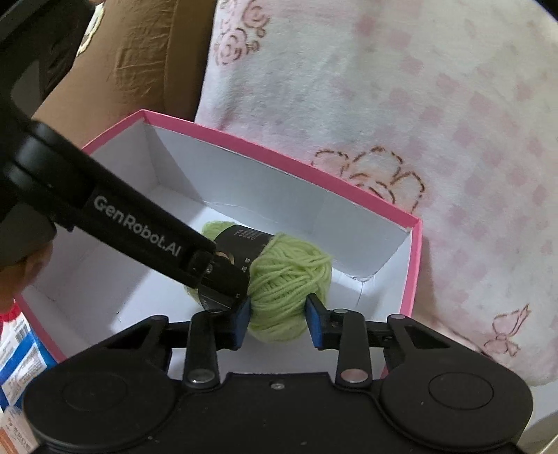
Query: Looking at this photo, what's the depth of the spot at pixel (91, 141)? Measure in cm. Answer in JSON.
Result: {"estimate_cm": 17.4}
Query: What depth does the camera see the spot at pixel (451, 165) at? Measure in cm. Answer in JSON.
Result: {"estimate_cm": 13.7}
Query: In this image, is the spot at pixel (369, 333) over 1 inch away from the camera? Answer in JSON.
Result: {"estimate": true}
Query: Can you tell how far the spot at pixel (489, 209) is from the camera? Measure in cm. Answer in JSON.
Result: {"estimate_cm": 13.4}
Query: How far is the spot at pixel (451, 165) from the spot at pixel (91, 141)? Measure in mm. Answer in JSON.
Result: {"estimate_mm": 277}
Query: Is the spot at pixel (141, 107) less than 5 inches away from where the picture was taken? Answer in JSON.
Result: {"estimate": false}
